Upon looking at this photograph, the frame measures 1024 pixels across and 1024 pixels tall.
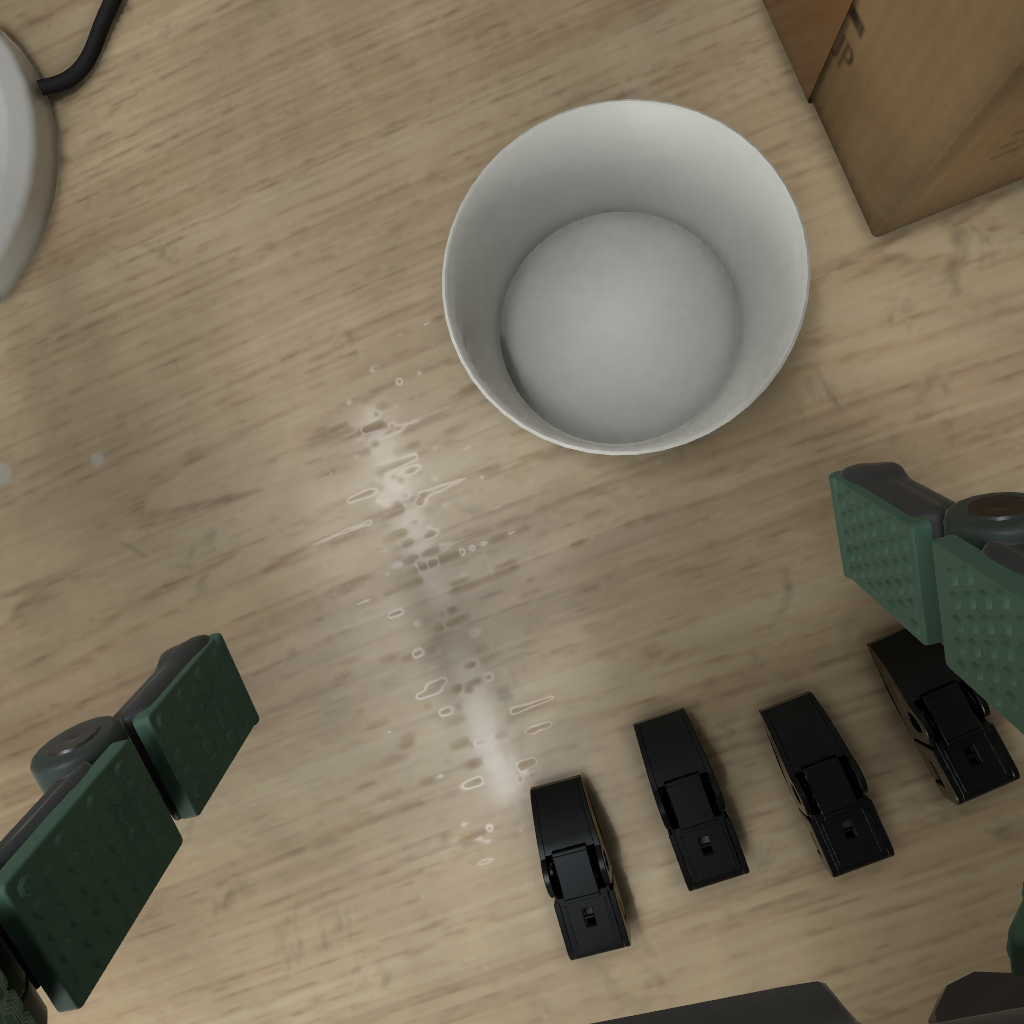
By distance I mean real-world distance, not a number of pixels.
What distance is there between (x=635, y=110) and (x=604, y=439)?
0.368 ft

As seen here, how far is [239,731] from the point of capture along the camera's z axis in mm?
169

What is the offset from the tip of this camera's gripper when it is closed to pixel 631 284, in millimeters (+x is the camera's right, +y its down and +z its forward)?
(43, -109, 122)

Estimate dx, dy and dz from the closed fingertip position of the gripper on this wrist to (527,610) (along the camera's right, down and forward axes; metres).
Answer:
(0.003, 0.018, 0.120)

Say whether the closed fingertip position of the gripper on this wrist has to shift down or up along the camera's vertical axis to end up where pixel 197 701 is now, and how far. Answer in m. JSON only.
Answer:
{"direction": "down", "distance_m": 0.019}

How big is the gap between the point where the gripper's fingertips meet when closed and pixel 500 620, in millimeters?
123

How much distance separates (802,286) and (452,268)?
0.111m

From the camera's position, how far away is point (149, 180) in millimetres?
321

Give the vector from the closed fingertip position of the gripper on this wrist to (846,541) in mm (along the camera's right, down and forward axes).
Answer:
(67, -14, -12)

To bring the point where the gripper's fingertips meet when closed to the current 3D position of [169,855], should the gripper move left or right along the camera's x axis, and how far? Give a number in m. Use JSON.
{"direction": "left", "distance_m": 0.066}

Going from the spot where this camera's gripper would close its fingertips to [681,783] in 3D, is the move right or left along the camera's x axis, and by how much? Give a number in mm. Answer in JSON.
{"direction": "right", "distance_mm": 55}

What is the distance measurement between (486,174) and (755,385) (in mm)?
111

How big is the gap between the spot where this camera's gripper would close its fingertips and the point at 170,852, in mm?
84

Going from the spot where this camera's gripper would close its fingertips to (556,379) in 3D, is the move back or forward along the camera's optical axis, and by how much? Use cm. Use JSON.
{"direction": "forward", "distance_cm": 12.3}

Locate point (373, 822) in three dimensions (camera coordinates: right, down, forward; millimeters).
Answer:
(-54, 120, 291)

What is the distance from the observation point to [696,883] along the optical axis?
258 mm

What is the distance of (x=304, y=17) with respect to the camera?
31.8cm

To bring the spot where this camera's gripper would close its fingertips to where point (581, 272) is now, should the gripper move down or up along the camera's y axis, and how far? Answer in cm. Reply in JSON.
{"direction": "up", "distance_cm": 11.4}

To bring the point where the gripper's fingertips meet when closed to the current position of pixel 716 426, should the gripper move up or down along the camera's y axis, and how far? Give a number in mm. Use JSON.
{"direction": "up", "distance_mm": 47}

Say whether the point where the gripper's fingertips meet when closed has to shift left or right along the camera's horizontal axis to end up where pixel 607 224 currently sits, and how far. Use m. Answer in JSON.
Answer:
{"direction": "right", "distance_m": 0.034}
